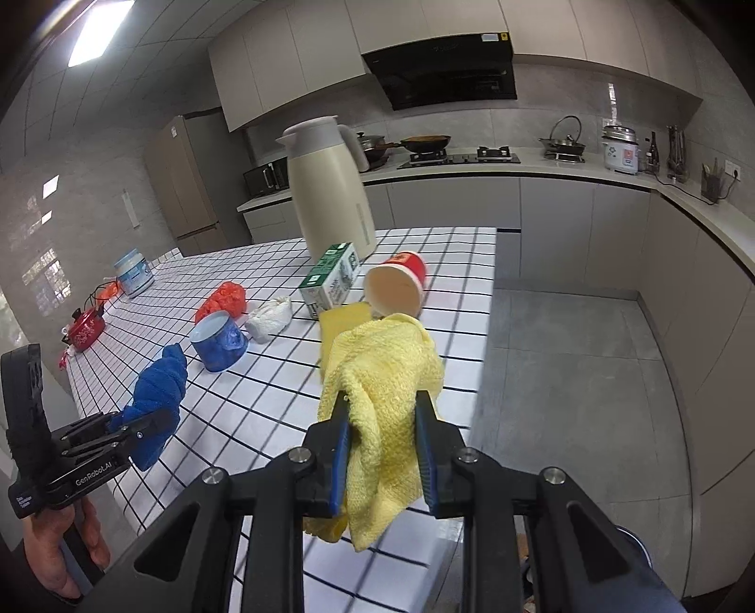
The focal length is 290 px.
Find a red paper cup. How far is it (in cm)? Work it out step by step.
Pixel: (394, 286)
Endpoints: (364, 282), (423, 284)
Size in the image = sqrt((423 - 364)**2 + (284 - 282)**2) = 59 px
True size ~ 7.0 cm
Depth = focal length * true size / size in the image = 290 * 7.0 / 59 = 34.4 cm
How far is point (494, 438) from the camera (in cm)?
103.6
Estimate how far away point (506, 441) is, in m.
1.01
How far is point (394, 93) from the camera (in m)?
1.48
